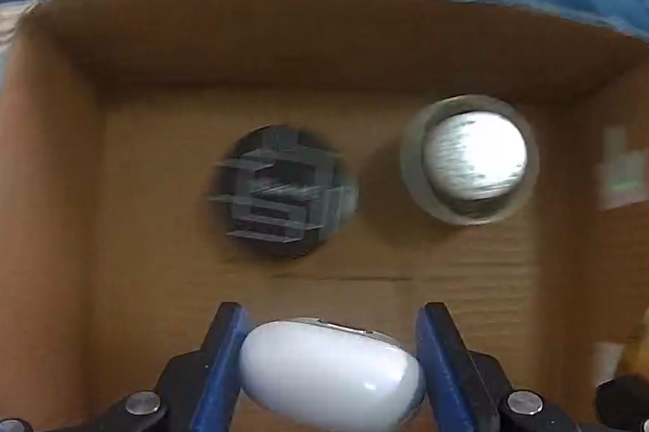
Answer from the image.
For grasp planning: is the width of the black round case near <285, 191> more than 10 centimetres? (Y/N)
N

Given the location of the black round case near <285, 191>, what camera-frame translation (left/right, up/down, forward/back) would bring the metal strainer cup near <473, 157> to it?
Left 9.6 centimetres, down 1.7 centimetres, forward 2.2 centimetres

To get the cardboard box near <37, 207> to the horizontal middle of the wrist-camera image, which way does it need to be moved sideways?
Right

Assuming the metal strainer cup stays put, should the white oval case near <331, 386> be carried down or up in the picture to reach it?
Up

